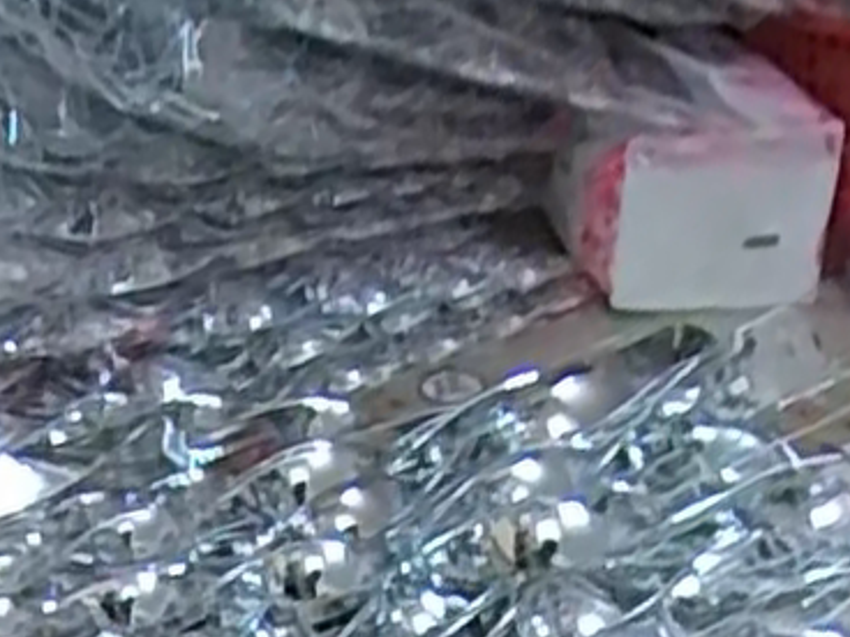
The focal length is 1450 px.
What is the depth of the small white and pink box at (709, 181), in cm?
63.6
